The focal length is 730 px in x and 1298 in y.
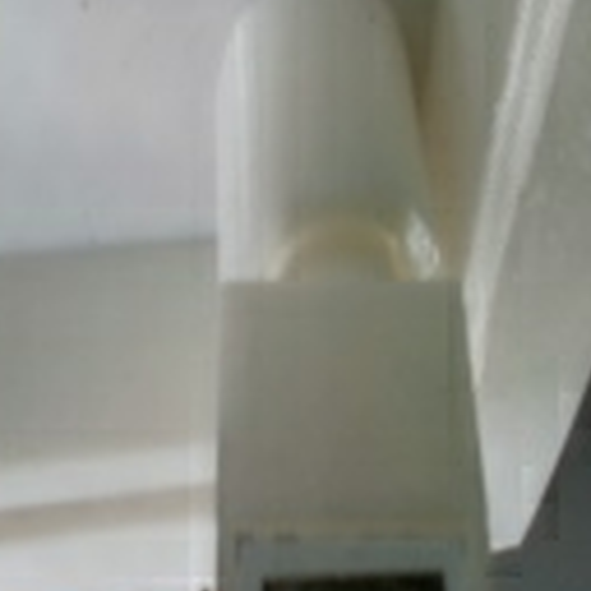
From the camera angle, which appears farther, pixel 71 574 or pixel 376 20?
pixel 71 574

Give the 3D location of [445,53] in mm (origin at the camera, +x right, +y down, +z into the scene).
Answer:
(23, -21, 111)

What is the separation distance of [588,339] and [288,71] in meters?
0.054

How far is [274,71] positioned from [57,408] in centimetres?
4.9

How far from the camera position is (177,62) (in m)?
0.117

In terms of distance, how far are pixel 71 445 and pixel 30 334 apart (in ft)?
0.050

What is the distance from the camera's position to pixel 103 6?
11.0 centimetres

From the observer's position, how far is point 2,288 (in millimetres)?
130

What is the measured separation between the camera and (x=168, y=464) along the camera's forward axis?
4.79 inches

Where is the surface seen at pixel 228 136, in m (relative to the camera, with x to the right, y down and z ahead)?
(-0.010, -0.014, 0.111)

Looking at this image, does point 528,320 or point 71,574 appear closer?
point 528,320

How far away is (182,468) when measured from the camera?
4.83 inches

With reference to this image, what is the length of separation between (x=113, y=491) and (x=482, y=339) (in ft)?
0.205

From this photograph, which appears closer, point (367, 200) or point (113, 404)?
point (367, 200)

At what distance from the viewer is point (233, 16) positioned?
0.373 feet

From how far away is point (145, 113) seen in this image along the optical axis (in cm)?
12.1

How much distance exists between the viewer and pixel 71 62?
11.5 centimetres

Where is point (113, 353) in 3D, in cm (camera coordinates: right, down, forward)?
(-3.1, 0.6, 12.6)

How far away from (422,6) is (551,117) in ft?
0.094

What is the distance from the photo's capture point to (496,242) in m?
0.104

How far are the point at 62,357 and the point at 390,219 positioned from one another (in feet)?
0.197
